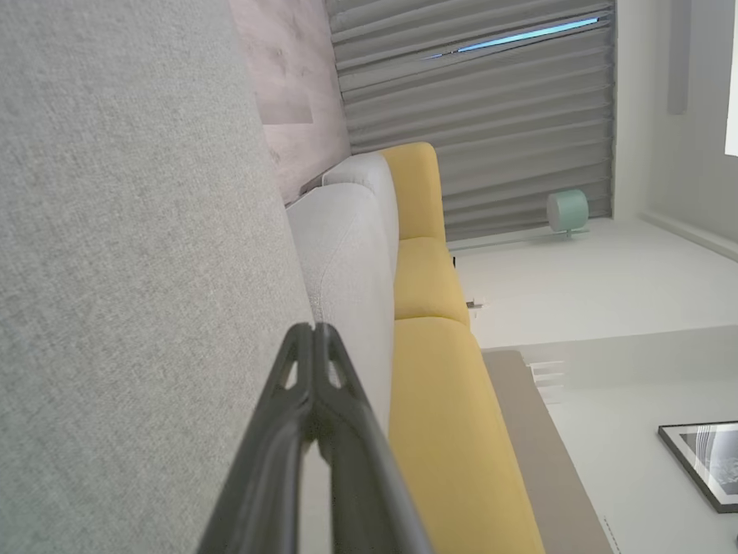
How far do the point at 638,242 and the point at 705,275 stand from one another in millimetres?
676

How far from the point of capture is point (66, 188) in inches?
4.88

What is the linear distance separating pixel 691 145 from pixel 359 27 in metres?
2.516

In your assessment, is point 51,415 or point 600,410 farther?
point 600,410

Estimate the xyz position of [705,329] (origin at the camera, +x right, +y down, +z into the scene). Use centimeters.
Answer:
(148.3, 23.9, 196.8)

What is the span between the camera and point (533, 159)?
142.73 inches

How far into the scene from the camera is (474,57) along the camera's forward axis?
11.082 ft

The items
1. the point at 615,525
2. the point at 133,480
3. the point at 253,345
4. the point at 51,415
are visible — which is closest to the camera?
the point at 51,415

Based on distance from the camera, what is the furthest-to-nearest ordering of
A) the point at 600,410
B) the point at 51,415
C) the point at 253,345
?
1. the point at 600,410
2. the point at 253,345
3. the point at 51,415

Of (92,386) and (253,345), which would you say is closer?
(92,386)

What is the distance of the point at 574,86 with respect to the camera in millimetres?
3425

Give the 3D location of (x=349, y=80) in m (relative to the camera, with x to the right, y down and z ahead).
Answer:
(-0.168, -1.617, 3.456)

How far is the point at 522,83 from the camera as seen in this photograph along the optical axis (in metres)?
3.428

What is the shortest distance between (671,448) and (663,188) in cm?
240.9

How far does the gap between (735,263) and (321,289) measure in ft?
9.420

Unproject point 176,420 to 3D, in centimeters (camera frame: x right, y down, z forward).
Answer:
(-8.2, 6.1, 16.0)

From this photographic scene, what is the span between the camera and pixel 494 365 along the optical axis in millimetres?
1957

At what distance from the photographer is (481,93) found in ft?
11.372

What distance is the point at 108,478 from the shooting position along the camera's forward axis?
0.122 meters

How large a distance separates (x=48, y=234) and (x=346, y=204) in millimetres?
1085

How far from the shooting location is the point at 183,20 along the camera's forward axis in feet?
0.755

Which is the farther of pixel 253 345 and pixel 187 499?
pixel 253 345

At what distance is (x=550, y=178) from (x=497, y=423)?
3.001 m
